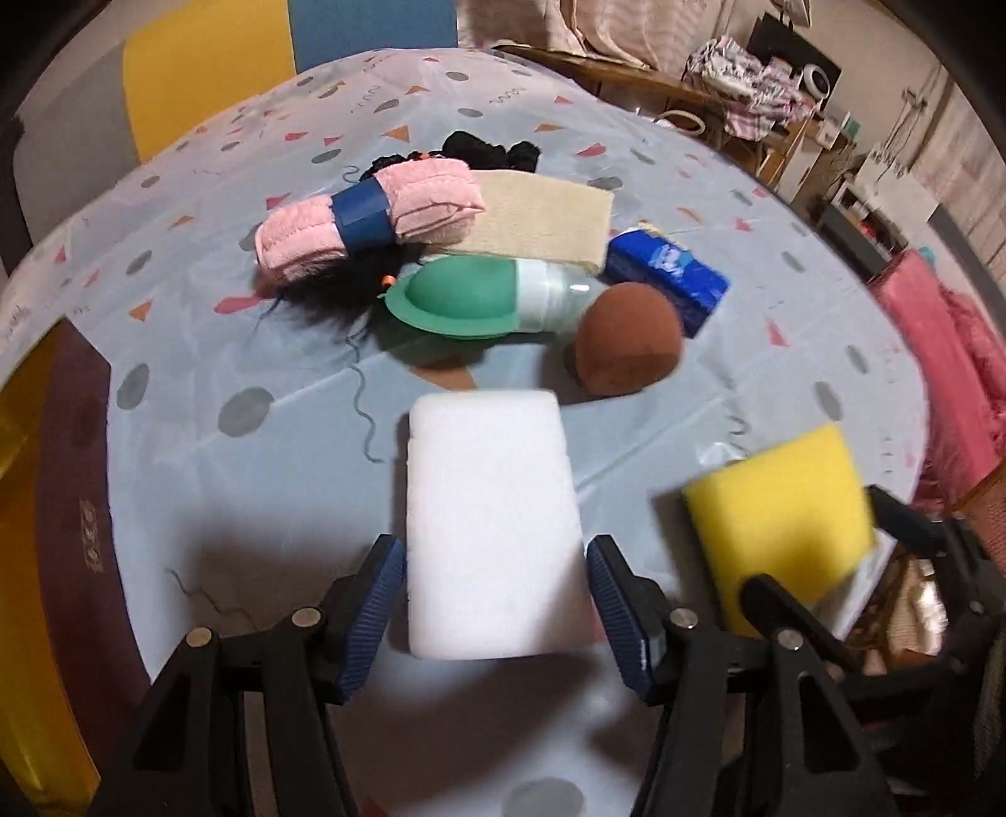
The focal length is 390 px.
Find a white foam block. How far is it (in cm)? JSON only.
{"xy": [494, 537], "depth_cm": 11.9}
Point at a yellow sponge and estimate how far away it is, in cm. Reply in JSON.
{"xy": [787, 515], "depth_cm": 11.5}
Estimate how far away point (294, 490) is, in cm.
13.8
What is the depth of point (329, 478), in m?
0.14
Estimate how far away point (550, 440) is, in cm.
13.6
